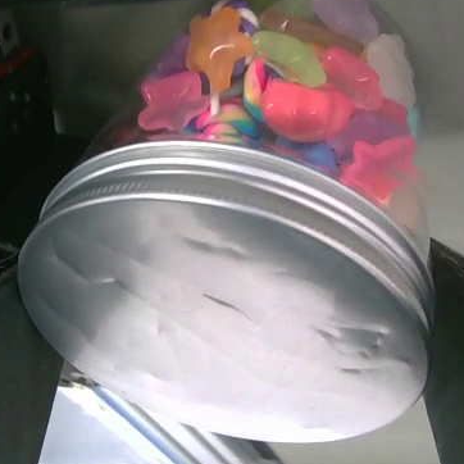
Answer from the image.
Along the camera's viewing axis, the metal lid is 8.4 cm out.
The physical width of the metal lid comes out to 7.4 cm.
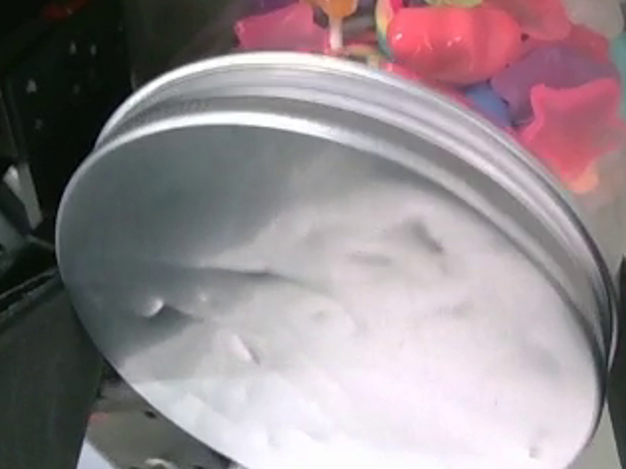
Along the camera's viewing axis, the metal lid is 9.9 cm out.
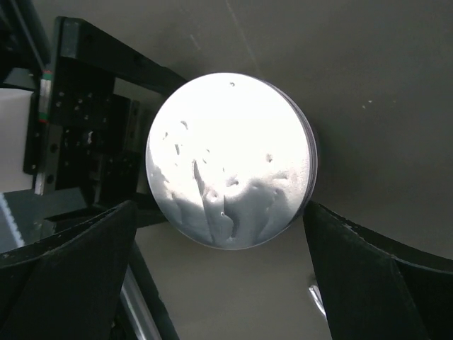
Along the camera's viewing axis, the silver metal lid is 13.0 cm out.
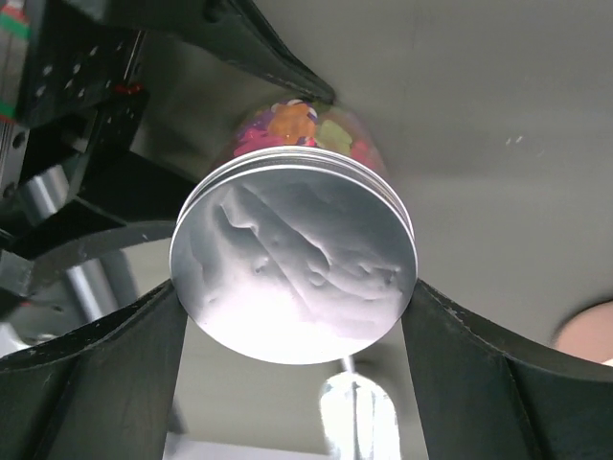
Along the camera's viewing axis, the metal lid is 12.1 cm out.
